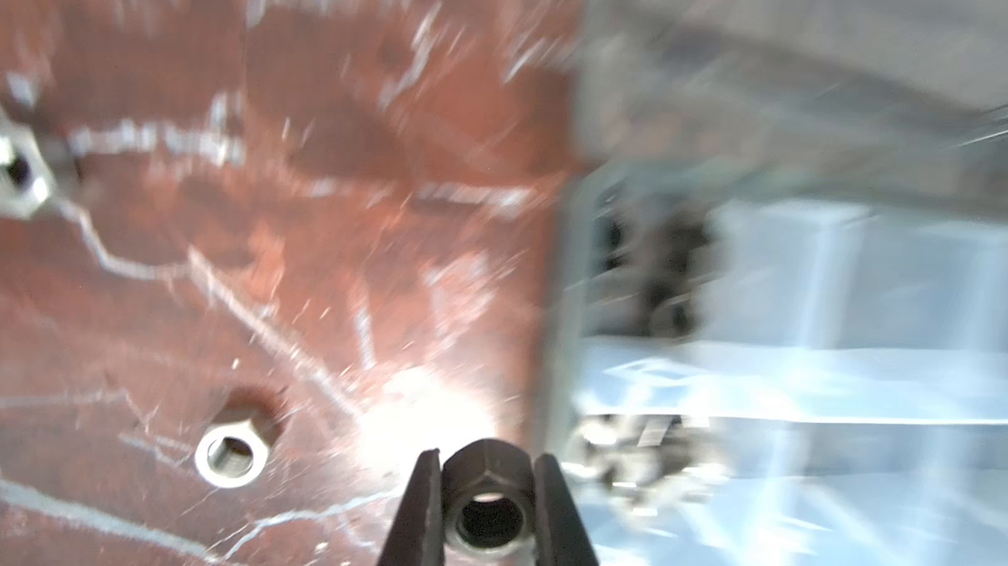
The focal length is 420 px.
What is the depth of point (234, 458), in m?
0.16
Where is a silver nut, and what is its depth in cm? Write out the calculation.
Location: (234, 447)
Opposite edges: (206, 431), (266, 464)
Size in pixels = sqrt((266 - 206)**2 + (464 - 431)**2) = 68 px
Real size ~ 2.5 cm
Depth = focal length * real size / size in pixels = 420 * 2.5 / 68 = 15.4 cm
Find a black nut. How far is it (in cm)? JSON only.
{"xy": [489, 467], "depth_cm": 8.8}
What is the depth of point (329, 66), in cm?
14.7
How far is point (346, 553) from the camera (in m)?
0.18
